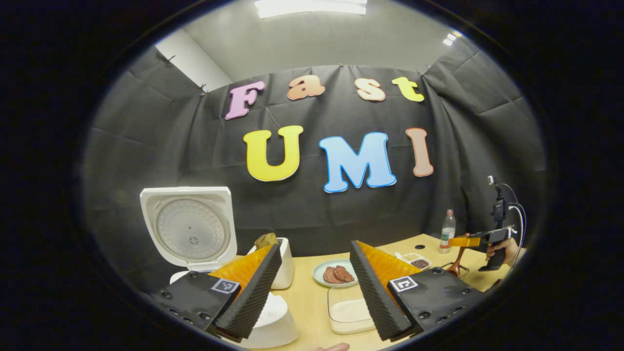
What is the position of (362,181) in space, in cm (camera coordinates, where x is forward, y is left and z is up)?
(76.3, -25.6, -2.0)

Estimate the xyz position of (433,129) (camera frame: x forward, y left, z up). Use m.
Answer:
(0.695, -0.744, 0.335)

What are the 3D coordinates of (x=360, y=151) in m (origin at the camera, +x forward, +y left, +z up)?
(0.774, -0.249, 0.158)

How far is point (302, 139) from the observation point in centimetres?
81.8

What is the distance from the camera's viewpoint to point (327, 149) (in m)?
0.794

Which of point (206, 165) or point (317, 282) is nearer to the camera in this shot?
point (317, 282)

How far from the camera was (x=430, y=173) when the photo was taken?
68.3cm

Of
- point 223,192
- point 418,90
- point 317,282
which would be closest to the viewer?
point 223,192

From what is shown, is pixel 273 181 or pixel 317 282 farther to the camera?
pixel 273 181

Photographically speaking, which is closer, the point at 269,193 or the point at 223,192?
the point at 223,192

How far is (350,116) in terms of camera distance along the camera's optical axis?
2.663 feet

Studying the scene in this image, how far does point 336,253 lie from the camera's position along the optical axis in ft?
2.453

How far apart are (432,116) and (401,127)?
0.267 m

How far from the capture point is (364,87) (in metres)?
0.834

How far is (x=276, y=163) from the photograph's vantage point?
81.9 centimetres

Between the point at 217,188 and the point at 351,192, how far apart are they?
2.009 ft

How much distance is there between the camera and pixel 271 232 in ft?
2.515

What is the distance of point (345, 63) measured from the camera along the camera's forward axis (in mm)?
1717

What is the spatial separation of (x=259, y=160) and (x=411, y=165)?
84.0 centimetres

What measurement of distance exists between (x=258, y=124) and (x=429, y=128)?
3.501 feet

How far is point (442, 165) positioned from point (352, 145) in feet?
1.759

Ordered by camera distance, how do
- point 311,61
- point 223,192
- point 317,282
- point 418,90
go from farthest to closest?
point 311,61
point 418,90
point 317,282
point 223,192

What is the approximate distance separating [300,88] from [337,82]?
0.256 metres
